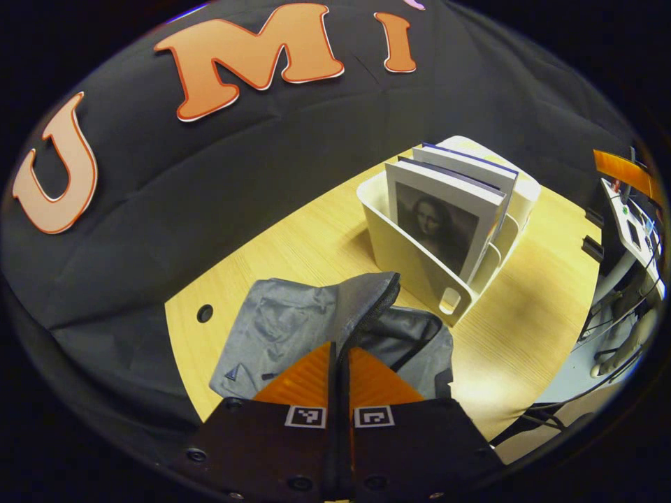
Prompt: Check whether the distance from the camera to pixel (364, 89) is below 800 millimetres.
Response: Yep

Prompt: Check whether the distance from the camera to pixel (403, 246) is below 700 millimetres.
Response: Yep

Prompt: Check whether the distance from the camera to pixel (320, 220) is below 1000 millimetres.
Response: Yep

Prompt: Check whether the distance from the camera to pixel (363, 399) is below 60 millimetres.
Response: Nope

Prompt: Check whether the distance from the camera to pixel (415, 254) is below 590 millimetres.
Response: Yep

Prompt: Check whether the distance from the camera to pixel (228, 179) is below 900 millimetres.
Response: Yep

